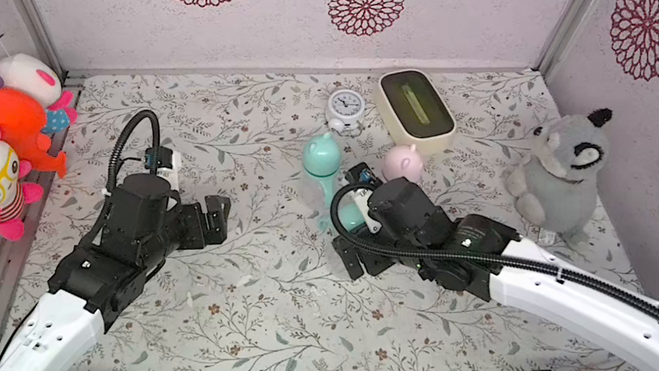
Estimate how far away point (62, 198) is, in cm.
101.9
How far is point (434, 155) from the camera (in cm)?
108.0
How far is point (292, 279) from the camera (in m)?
0.915
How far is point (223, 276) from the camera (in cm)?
91.6
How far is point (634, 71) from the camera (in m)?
0.980
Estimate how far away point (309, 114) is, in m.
1.164
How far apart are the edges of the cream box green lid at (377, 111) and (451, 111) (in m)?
0.154
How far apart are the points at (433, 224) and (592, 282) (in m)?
0.168
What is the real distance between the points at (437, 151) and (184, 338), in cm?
61.5
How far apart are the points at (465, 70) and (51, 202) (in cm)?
98.2
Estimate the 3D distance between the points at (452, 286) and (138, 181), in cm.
38.0
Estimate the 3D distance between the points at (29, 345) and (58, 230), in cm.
52.8
